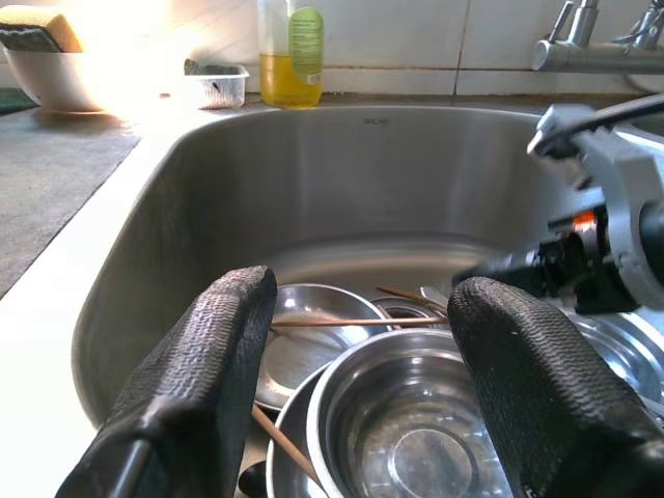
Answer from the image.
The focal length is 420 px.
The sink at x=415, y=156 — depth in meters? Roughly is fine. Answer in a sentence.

That's 0.52 m.

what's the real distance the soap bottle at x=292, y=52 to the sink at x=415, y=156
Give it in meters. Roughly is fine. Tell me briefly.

Looks like 0.19 m.

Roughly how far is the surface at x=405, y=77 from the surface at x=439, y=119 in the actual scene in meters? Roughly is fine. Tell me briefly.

Close to 0.08 m.

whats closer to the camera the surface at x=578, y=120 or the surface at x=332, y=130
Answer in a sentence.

It's the surface at x=578, y=120.

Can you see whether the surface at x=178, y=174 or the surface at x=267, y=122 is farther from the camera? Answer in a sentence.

The surface at x=267, y=122 is the farther one.

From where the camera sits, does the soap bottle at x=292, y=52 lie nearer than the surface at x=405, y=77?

yes

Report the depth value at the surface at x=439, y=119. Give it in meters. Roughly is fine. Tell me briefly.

0.51 m, roughly.

